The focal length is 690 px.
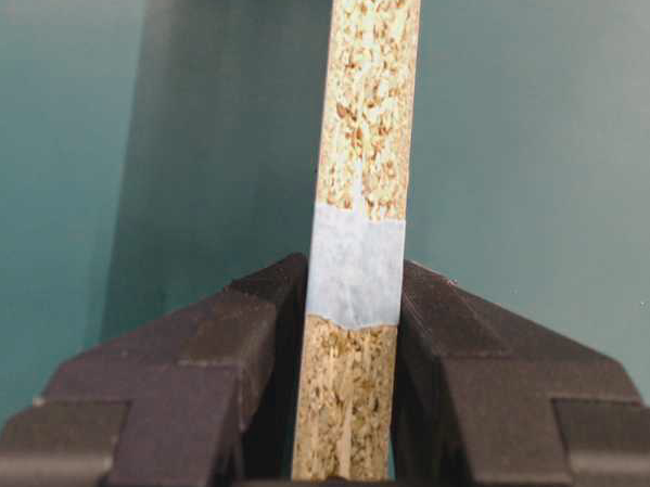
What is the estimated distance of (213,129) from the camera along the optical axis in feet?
0.453

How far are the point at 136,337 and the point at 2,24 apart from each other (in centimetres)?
8.3

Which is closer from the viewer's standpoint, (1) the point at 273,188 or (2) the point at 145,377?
(2) the point at 145,377

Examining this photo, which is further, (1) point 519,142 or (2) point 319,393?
(1) point 519,142

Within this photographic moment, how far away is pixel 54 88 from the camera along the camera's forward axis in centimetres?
13.4

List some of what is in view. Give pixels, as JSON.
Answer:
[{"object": "pale tape band", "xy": [355, 266]}]

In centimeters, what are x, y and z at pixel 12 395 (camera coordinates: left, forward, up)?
(5.9, 13.0, -2.9)

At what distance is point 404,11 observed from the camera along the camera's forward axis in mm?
115

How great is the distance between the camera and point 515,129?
14.7cm

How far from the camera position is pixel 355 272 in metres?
0.111

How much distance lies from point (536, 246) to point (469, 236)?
15mm

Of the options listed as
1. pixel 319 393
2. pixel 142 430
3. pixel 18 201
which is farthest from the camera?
pixel 18 201

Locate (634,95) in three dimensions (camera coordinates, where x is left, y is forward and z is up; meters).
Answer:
(-0.067, 0.151, 0.032)

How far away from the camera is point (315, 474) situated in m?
0.104

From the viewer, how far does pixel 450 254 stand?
14.3cm

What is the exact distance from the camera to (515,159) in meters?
0.146

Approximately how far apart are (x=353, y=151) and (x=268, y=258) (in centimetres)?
3.4

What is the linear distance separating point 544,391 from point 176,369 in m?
0.040
